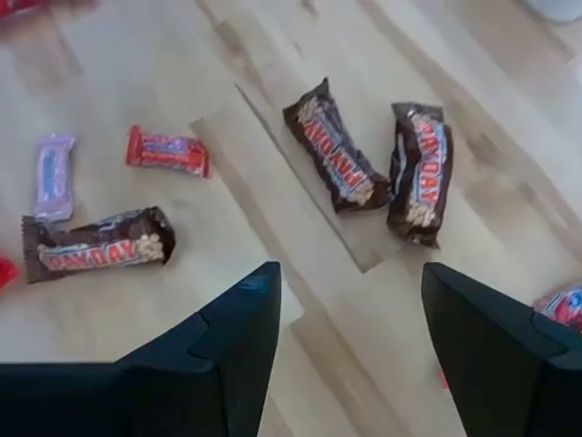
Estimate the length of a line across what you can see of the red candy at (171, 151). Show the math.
Real size ≈ 5.5 cm
Opposite edges: (129, 144), (208, 157)
Size in the image = sqrt((208 - 129)^2 + (157 - 144)^2) = 80 px
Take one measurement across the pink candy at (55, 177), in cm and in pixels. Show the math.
Real size ≈ 2.1 cm
Opposite edges: (38, 177), (71, 178)
Size in the image = sqrt((71 - 38)^2 + (178 - 177)^2) = 33 px
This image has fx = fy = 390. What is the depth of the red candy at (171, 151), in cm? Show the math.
Distance = focal length * real size / size in the image = 390 * 5.5 / 80 = 26.8 cm
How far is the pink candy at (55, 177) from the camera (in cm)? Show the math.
Distance = focal length * real size / size in the image = 390 * 2.1 / 33 = 24.8 cm
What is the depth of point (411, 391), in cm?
23.4
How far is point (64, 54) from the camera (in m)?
0.29
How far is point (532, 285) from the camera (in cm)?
25.0
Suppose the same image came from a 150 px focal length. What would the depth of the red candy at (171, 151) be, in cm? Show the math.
Distance = focal length * real size / size in the image = 150 * 5.5 / 80 = 10.3 cm
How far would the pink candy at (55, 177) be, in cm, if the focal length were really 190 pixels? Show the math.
Distance = focal length * real size / size in the image = 190 * 2.1 / 33 = 12.1 cm
